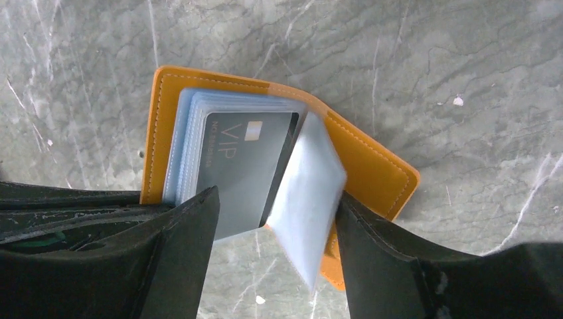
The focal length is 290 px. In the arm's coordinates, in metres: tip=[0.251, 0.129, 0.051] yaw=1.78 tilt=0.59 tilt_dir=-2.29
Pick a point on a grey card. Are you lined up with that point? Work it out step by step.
Grey card: at (242, 166)
Spot straight below the gripper: (289, 178)
Error right in the image ≈ -0.020 m
Error up in the image ≈ 0.010 m
Image right, in the arm's axes = (cos(yaw), sin(yaw)) = (cos(1.78), sin(1.78)) = (-0.208, 0.978)
Image up, in the arm's axes = (-sin(yaw), cos(yaw)) = (-0.978, -0.208)
Move = error right × image right + error up × image up = -0.020 × (-0.208, 0.978) + 0.010 × (-0.978, -0.208) = (-0.006, -0.022) m
Goal = tip + move = (0.251, 0.129) + (-0.006, -0.022) = (0.245, 0.107) m
Distance to move = √((-0.006)² + (-0.022)²) = 0.023 m
Lined up (within 0.02 m)? 0.023 ≥ 0.02, so no
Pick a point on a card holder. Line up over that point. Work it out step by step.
Card holder: at (375, 166)
Spot straight below the gripper: (289, 178)
Error right in the image ≈ 0.046 m
Error up in the image ≈ 0.014 m
Image right, in the arm's axes = (cos(yaw), sin(yaw)) = (cos(1.78), sin(1.78)) = (-0.208, 0.978)
Image up, in the arm's axes = (-sin(yaw), cos(yaw)) = (-0.978, -0.208)
Move = error right × image right + error up × image up = 0.046 × (-0.208, 0.978) + 0.014 × (-0.978, -0.208) = (-0.023, 0.042) m
Goal = tip + move = (0.251, 0.129) + (-0.023, 0.042) = (0.228, 0.171) m
Distance to move = √((-0.023)² + 0.042²) = 0.048 m
Lined up before moving (within 0.02 m)? 0.048 ≥ 0.02, so no
